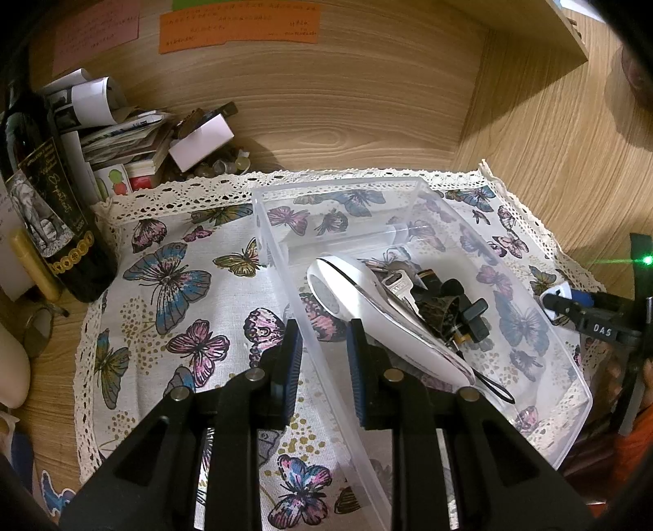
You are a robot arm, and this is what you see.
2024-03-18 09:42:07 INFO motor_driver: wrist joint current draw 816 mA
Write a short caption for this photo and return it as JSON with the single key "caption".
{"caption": "A black gripper reaches toward a clear plastic bin on a lace-edged butterfly cloth"}
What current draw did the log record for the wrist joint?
The log recorded a wrist joint current draw of 816 mA.
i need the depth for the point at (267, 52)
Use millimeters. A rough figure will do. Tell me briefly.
230 mm.
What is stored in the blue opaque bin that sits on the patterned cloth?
The bin on the cloth is clear plastic rather than blue and opaque, and it holds a white object and some dark items.
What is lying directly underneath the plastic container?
A cloth printed with butterflies
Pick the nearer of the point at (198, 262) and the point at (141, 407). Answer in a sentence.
The point at (141, 407) is nearer.
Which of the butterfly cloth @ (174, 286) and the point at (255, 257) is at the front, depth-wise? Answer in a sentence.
The butterfly cloth @ (174, 286) is the nearer one.
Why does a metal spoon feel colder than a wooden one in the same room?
Metal conducts heat away from your hand faster than wood does, so it feels colder even at the same temperature.
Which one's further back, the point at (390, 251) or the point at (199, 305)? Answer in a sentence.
The point at (390, 251) is further.
